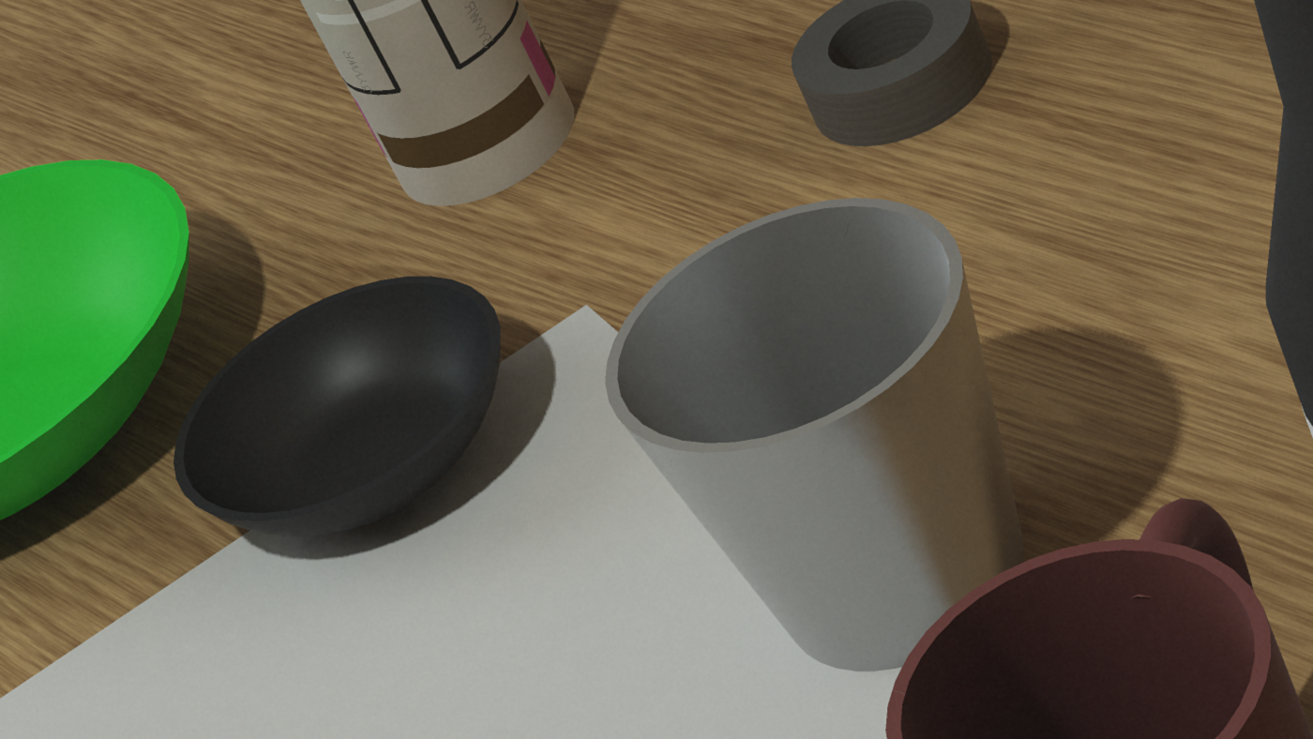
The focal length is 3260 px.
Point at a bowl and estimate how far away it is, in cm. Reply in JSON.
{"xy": [342, 408], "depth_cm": 91.8}
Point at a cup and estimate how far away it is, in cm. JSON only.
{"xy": [850, 480], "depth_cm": 70.8}
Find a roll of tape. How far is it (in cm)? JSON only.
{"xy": [900, 86], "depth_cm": 91.1}
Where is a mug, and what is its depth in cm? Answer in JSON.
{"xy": [1107, 646], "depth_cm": 64.4}
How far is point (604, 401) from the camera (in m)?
0.880
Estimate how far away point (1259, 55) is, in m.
0.886
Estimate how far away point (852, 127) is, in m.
0.923
